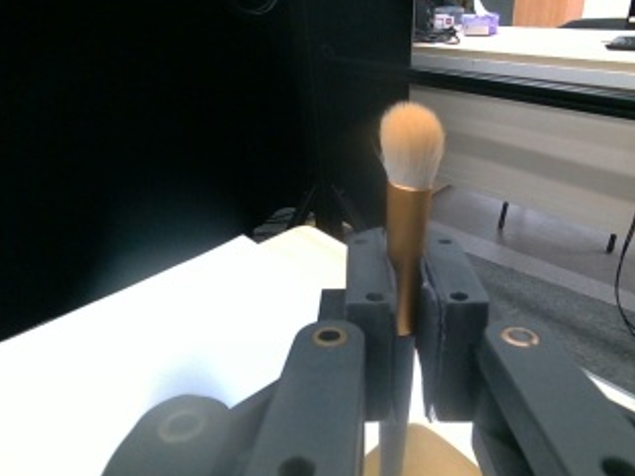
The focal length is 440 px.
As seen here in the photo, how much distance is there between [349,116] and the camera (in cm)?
130.9

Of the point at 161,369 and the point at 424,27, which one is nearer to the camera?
the point at 161,369

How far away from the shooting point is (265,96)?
4.571 ft

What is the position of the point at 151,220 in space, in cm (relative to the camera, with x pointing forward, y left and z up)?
(124.3, 44.5, 4.7)

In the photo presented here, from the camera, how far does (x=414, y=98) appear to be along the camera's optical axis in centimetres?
158.1

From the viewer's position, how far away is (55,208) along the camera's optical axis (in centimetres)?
108.8

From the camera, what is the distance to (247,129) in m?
1.376

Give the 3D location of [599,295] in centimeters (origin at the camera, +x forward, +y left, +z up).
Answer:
(135.9, -92.4, -19.0)

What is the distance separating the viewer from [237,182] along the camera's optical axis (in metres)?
1.398

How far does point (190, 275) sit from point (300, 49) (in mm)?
943

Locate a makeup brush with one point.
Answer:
[410, 200]

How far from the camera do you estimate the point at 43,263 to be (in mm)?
1114

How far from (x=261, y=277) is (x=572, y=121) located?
109.6 cm

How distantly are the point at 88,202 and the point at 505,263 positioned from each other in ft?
4.373

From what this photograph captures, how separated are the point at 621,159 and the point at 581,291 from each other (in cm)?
47.3

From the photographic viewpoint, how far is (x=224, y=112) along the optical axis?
1.311 meters

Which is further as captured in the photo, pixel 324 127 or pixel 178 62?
pixel 324 127

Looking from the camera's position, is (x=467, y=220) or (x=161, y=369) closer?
(x=161, y=369)
